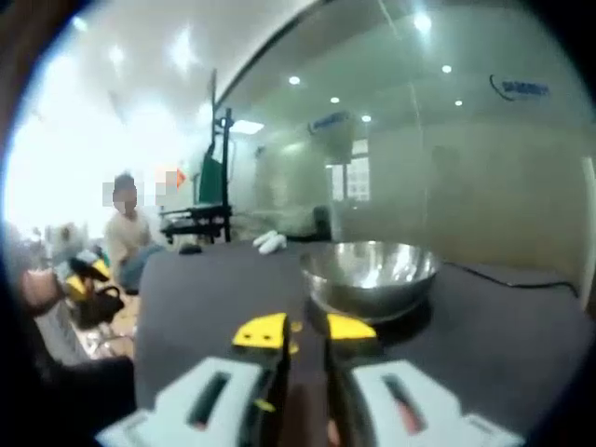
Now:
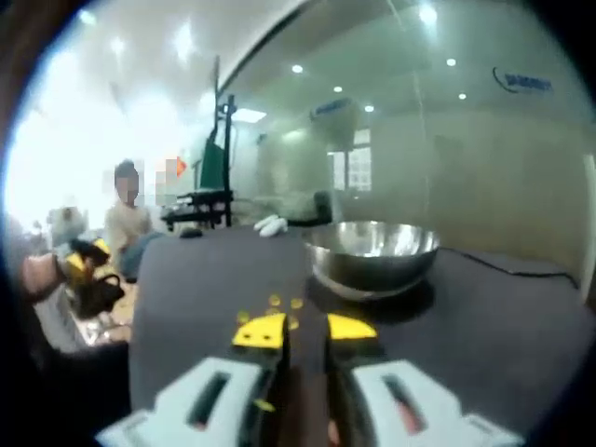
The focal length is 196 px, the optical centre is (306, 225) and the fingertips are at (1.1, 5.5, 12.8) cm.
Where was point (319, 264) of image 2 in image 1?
[317, 291]
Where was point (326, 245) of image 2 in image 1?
[324, 271]
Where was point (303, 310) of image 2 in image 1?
[303, 333]
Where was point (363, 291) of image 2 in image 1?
[362, 317]
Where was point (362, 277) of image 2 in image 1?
[360, 305]
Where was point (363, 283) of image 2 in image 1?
[360, 310]
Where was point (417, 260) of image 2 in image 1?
[414, 286]
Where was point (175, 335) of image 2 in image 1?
[177, 351]
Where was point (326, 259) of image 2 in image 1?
[323, 288]
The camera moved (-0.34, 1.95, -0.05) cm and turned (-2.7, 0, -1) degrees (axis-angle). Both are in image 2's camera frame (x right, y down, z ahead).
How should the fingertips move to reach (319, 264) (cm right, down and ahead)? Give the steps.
Match in image 1: (317, 291)
Lens distortion: too large to triangulate
Depth by eye ≈ 22.0 cm
Right of the camera = (x − centre x) × depth / focal length = (319 − 306) × 22.0 / 196 = 1.5 cm
Down from the camera = (y − centre y) × depth / focal length = (264 − 225) × 22.0 / 196 = 4.4 cm
Offset = (right, down, depth) − fingertips = (1.5, 4.4, 22.0) − (1.1, 5.5, 12.8) = (0.4, -1.1, 9.2) cm
Between the fingers? no
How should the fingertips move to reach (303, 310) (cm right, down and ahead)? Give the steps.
Match in image 1: (303, 333)
Lens distortion: too large to triangulate
Depth by eye ≈ 23.5 cm
Right of the camera ≈ -0.3 cm
Down from the camera ≈ 10.8 cm
Offset = (right, down, depth) − fingertips = (-0.3, 10.8, 23.5) − (1.1, 5.5, 12.8) = (-1.4, 5.3, 10.7) cm
Between the fingers? no
